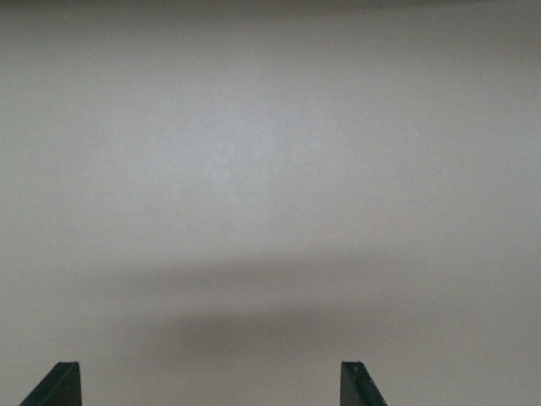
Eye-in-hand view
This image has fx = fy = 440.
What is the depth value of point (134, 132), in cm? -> About 52.1 centimeters
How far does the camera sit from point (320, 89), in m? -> About 0.538 meters
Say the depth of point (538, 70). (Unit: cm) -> About 55.9 centimeters
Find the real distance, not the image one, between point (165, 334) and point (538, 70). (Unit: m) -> About 0.558 meters
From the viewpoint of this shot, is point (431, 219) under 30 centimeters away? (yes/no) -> No
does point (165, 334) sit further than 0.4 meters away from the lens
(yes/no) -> Yes
